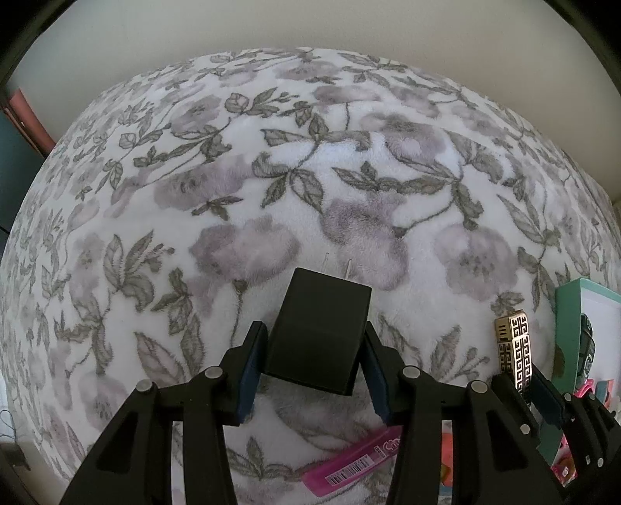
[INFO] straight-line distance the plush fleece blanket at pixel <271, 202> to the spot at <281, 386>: 4.4 inches
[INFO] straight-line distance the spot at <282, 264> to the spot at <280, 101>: 6.5 inches
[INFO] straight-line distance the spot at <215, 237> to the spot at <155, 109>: 9.5 inches
